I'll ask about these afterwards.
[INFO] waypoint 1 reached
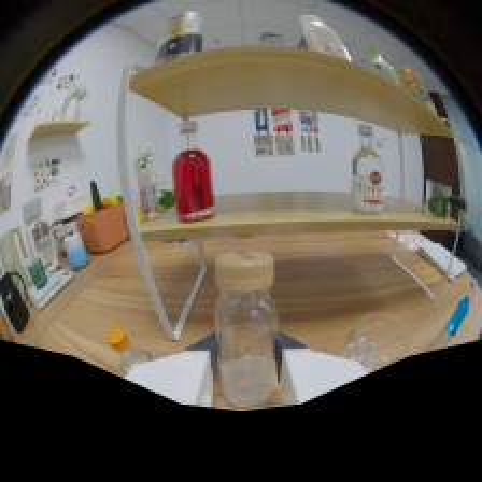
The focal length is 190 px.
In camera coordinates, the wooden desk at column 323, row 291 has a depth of 303 millimeters.
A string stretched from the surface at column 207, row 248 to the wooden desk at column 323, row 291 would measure 332 millimeters.
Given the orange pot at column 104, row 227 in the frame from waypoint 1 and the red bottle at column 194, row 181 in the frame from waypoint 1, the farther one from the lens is the orange pot.
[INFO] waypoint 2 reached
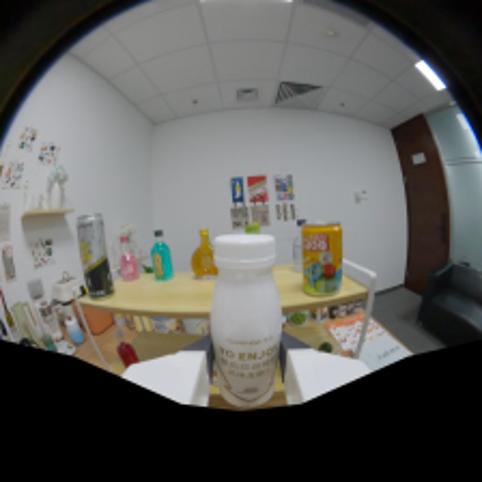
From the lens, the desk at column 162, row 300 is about 254 millimeters away.
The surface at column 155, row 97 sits 1366 millimeters from the camera.
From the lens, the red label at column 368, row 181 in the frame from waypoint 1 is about 147 millimeters away.
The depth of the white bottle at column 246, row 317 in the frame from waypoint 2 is 91 millimeters.
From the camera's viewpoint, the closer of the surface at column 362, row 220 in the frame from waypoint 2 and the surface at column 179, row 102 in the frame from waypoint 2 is the surface at column 179, row 102 in the frame from waypoint 2.
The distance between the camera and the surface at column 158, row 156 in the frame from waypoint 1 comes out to 1551 millimeters.
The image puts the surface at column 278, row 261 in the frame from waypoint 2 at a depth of 2083 millimeters.
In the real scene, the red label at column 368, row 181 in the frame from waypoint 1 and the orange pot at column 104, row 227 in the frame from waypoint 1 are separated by 684 millimeters, point to point.
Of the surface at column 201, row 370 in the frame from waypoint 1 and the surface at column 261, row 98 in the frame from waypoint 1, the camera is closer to the surface at column 201, row 370 in the frame from waypoint 1.
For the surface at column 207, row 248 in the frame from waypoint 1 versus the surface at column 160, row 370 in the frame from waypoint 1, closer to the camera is the surface at column 160, row 370 in the frame from waypoint 1.
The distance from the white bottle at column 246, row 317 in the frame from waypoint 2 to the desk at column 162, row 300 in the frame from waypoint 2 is 208 millimeters.
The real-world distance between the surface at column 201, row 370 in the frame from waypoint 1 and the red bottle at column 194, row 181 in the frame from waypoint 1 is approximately 145 millimeters.
